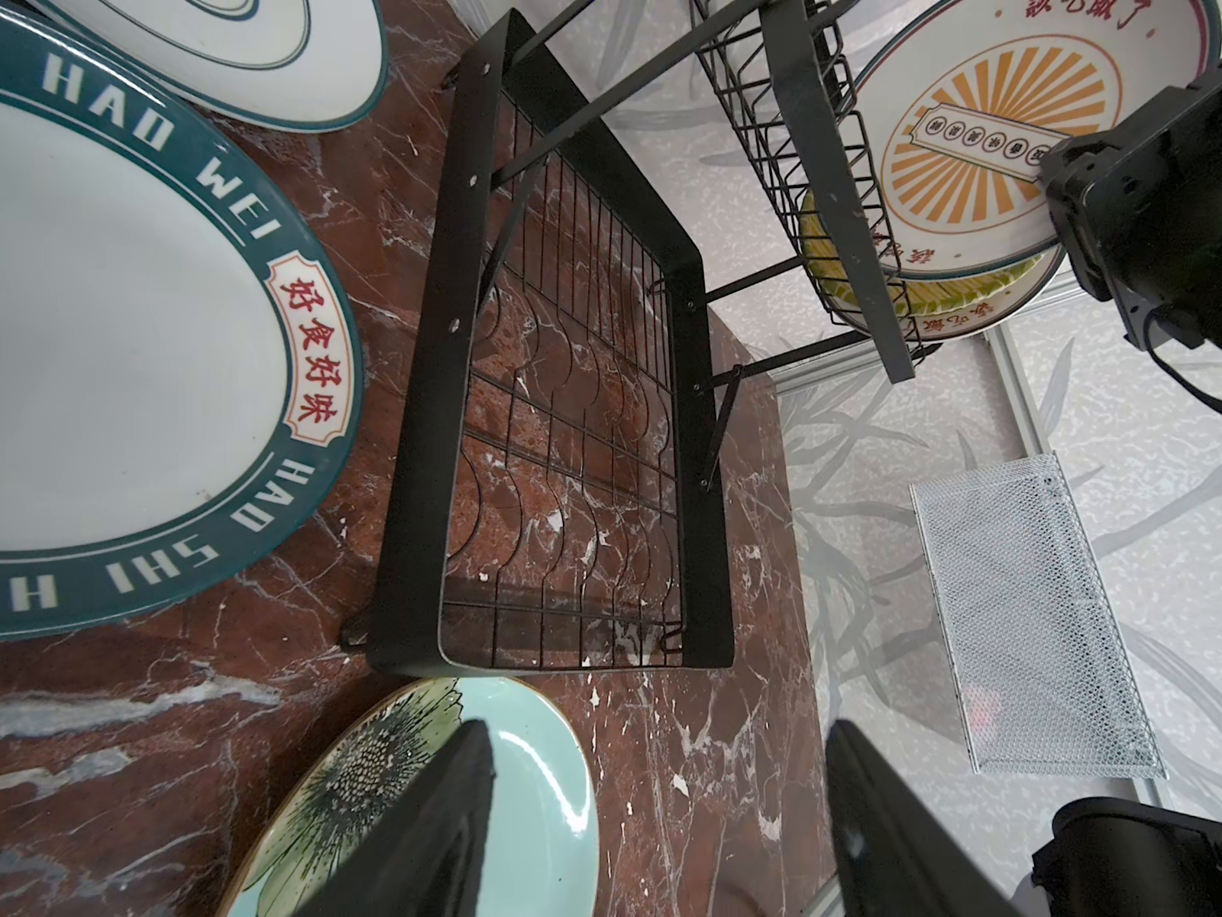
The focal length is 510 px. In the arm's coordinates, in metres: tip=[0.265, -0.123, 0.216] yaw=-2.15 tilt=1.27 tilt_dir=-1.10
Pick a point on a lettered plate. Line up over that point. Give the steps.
Lettered plate: at (151, 358)
Spot straight below the gripper: (192, 756)
Error right in the picture ≈ -0.063 m
Error up in the picture ≈ 0.127 m
Picture right, in the arm's axes = (cos(yaw), sin(yaw)) = (cos(-2.15), sin(-2.15)) = (-0.547, -0.837)
Picture up, in the arm's axes = (-sin(yaw), cos(yaw)) = (0.837, -0.547)
Move = error right × picture right + error up × picture up = -0.063 × (-0.547, -0.837) + 0.127 × (0.837, -0.547) = (0.141, -0.017) m
New position = tip + move = (0.265, -0.123) + (0.141, -0.017) = (0.406, -0.140) m
Length of the move = √(0.141² + (-0.017)²) = 0.142 m
Lined up to begin with (within 0.02 m)? 0.142 ≥ 0.02, so no
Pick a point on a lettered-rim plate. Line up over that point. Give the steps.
Lettered-rim plate: at (105, 584)
Spot straight below the gripper: (192, 756)
Error right in the picture ≈ -0.047 m
Error up in the picture ≈ 0.046 m
Picture right, in the arm's axes = (cos(yaw), sin(yaw)) = (cos(-2.15), sin(-2.15)) = (-0.547, -0.837)
Picture up, in the arm's axes = (-sin(yaw), cos(yaw)) = (0.837, -0.547)
Move = error right × picture right + error up × picture up = -0.047 × (-0.547, -0.837) + 0.046 × (0.837, -0.547) = (0.064, 0.014) m
New position = tip + move = (0.265, -0.123) + (0.064, 0.014) = (0.329, -0.109) m
Length of the move = √(0.064² + 0.014²) = 0.066 m
Lined up to begin with (within 0.02 m)? 0.066 ≥ 0.02, so no
